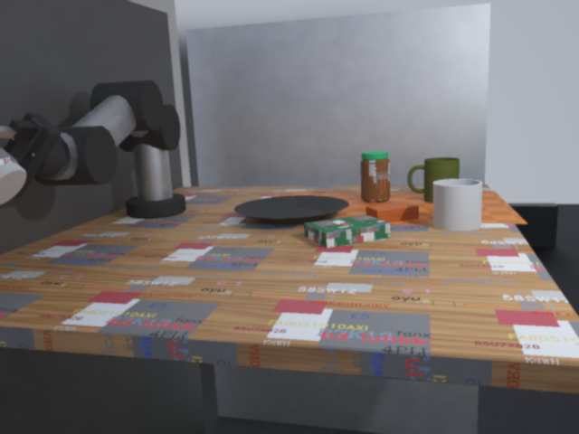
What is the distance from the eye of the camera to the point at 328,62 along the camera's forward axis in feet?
5.14

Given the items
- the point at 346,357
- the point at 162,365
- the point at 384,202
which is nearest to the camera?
the point at 346,357

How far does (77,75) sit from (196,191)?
0.48 meters

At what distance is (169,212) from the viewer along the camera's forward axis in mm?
1157

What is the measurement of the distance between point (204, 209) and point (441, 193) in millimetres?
552

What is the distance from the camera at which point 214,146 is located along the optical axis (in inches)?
67.40

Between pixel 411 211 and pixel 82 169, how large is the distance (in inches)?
23.45

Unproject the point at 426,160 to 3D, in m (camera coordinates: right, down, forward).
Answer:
(0.301, -0.124, 1.165)

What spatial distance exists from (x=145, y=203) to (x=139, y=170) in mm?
77

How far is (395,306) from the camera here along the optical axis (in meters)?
0.61

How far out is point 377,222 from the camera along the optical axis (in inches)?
35.58

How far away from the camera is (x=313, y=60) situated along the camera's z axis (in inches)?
62.06

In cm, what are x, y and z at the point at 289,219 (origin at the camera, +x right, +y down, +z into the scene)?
(0.1, 0.4, 98.6)

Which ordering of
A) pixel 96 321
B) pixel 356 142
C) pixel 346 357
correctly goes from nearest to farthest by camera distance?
pixel 346 357, pixel 96 321, pixel 356 142

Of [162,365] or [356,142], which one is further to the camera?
[356,142]

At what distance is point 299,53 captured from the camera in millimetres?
1582

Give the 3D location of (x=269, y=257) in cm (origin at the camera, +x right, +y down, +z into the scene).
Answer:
(-3.2, 6.2, 82.1)

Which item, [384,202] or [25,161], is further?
[384,202]

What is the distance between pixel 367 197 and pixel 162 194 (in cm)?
45.8

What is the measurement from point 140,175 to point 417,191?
615mm

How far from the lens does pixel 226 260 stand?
81.3 cm

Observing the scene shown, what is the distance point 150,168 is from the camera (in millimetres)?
1150

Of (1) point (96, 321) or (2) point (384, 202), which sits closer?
(1) point (96, 321)
